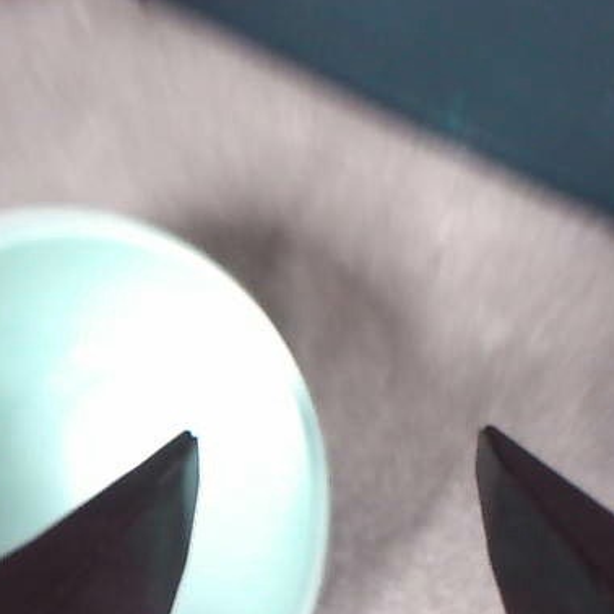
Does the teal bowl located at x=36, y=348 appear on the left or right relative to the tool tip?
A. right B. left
B.
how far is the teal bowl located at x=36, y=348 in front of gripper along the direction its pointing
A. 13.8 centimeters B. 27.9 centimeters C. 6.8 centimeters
C.
